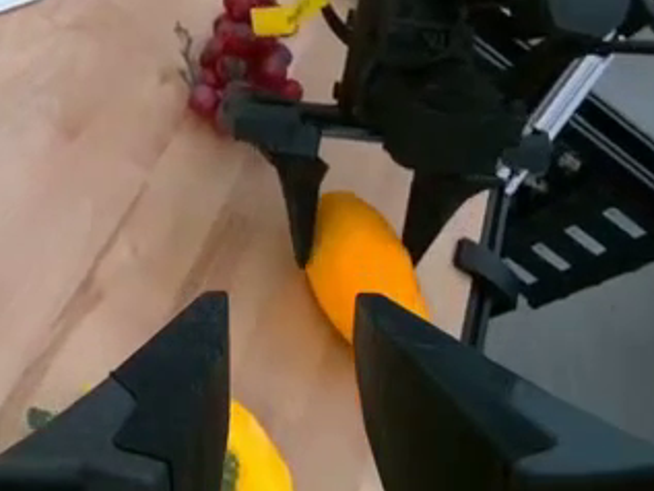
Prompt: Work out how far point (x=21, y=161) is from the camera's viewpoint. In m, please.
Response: 0.338 m

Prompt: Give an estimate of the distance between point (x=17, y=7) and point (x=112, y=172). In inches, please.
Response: 4.8 in

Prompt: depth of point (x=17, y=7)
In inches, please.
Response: 14.7 in

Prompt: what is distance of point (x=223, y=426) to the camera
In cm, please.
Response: 9.3 cm

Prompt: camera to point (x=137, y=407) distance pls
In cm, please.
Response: 6.7 cm

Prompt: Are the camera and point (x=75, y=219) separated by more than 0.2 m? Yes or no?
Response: Yes

